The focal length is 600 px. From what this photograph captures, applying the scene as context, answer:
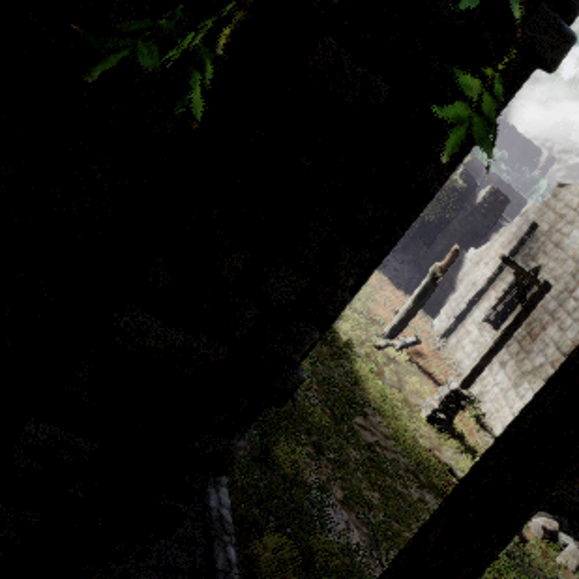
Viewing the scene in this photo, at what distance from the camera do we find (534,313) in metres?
19.5

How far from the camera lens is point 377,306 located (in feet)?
72.7

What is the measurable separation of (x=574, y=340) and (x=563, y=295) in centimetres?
206

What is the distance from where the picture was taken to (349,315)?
1931 centimetres

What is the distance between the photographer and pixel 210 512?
7.55 meters

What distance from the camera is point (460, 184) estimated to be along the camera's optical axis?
29.6 metres

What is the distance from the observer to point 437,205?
29.4m

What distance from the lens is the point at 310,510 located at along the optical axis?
32.9ft

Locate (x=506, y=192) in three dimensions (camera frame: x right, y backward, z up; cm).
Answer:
(1609, -4178, 720)

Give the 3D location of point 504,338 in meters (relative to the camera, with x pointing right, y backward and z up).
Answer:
(5.56, -14.98, -1.23)

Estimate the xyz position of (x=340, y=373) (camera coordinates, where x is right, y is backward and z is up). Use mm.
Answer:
(1333, -15043, -1968)

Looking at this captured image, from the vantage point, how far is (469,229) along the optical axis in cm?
2752

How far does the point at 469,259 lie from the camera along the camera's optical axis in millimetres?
25584

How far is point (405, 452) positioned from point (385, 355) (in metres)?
4.95
